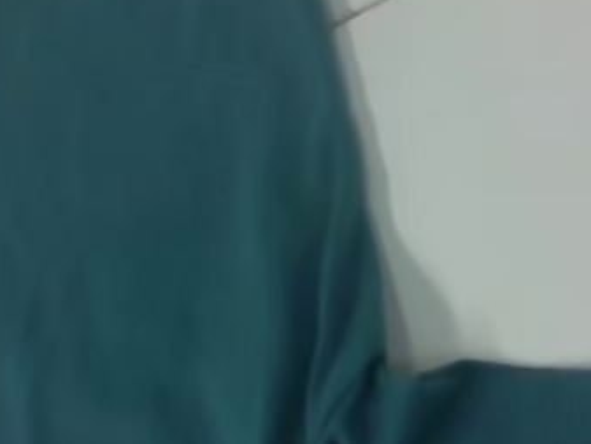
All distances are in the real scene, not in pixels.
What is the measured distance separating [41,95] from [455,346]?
0.656 ft

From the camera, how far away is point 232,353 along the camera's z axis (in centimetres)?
30.1

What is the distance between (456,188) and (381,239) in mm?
25

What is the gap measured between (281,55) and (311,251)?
7.6 cm

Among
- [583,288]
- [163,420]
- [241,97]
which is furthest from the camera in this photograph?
[241,97]

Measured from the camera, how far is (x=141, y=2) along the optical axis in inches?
15.44

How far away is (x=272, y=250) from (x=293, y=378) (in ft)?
0.141

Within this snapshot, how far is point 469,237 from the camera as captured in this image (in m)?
0.286

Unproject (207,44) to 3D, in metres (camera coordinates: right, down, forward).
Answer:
(-0.030, -0.061, 0.365)

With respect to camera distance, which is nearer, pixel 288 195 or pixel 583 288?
pixel 583 288

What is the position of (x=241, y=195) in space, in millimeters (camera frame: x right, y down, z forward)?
(-17, -8, 327)

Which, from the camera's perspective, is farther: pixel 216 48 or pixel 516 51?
pixel 216 48

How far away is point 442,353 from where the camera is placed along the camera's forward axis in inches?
10.81

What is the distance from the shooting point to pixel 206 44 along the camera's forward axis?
366 millimetres

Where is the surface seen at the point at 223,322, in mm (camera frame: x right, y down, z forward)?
(-21, 29, 308)

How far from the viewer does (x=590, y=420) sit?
24.7 centimetres

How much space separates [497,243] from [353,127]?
63 millimetres

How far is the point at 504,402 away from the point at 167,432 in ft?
0.319

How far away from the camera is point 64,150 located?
37.7 cm

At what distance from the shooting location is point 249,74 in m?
0.349

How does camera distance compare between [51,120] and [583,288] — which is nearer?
[583,288]

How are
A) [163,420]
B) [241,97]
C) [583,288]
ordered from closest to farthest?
1. [583,288]
2. [163,420]
3. [241,97]

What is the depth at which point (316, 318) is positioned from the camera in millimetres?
292
